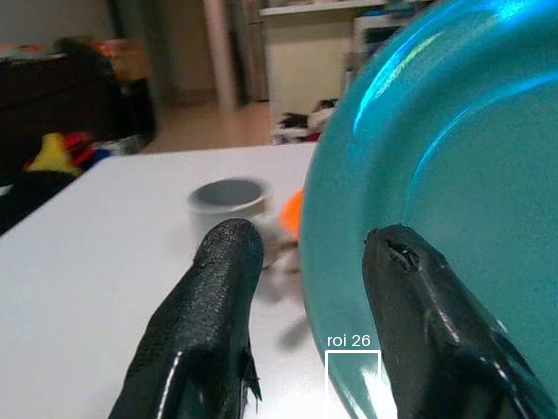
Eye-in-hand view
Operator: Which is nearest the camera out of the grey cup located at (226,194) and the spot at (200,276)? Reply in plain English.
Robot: The spot at (200,276), by the look of it.
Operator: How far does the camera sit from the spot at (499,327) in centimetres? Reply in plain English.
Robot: The spot at (499,327) sits about 6.7 centimeters away.
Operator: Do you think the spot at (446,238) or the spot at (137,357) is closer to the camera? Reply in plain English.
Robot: The spot at (137,357) is nearer the lens.
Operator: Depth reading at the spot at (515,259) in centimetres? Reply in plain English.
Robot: Roughly 12.5 centimeters from the viewpoint.
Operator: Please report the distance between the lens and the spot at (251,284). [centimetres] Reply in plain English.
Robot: Roughly 8.2 centimeters.
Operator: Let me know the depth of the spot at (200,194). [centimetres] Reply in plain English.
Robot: Approximately 40.2 centimeters.
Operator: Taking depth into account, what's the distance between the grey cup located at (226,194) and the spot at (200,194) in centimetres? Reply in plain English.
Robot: Estimated: 2.8 centimeters.
